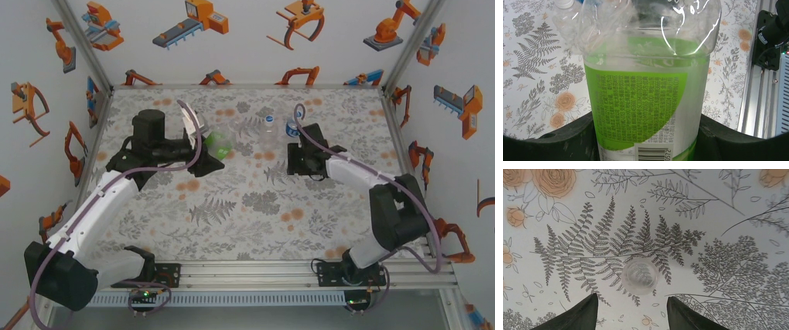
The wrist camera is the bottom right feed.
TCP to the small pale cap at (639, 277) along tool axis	1.4 inches
